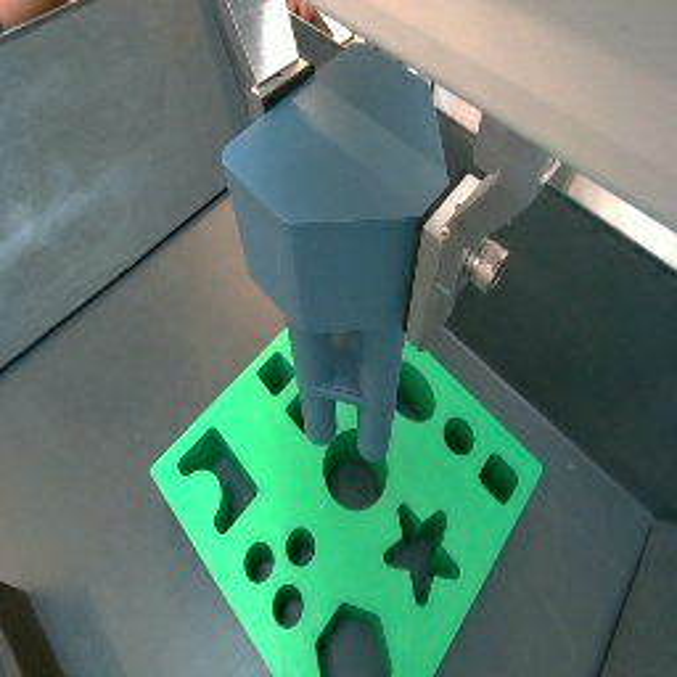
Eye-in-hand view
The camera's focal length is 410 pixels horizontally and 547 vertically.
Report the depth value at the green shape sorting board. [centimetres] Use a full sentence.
The green shape sorting board has a depth from the camera of 33.3 cm.
